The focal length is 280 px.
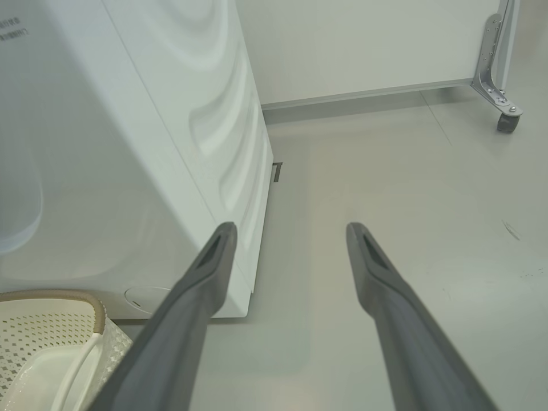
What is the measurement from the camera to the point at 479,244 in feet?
1.64

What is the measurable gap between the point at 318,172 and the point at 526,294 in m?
0.52

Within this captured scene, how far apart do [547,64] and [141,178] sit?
55.44 inches

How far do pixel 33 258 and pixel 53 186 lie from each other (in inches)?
6.52

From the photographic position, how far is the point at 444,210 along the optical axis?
0.58 m

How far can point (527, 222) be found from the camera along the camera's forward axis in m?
0.51

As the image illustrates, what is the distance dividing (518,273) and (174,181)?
1.805 feet

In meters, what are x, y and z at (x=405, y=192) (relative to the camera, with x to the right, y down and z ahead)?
(0.305, -0.032, 0.650)

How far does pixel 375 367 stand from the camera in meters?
0.39

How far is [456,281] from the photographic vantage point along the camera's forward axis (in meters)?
0.46

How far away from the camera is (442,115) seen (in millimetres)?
859

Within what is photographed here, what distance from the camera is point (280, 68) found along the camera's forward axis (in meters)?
0.83

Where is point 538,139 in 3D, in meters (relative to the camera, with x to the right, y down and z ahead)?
(0.665, -0.167, 0.680)

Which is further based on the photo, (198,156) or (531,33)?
(531,33)

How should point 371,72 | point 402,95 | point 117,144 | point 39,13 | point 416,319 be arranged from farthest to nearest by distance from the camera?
point 402,95, point 371,72, point 117,144, point 39,13, point 416,319

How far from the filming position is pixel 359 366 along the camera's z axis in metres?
0.39

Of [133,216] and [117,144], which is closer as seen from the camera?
[117,144]

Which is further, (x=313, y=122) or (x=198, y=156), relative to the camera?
(x=313, y=122)

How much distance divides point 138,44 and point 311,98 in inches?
27.88

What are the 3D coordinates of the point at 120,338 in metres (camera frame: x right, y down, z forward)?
(-0.225, 0.193, 0.390)

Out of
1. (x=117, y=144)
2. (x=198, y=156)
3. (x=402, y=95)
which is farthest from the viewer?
(x=402, y=95)

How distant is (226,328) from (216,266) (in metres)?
0.45

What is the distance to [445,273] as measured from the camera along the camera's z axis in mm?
473
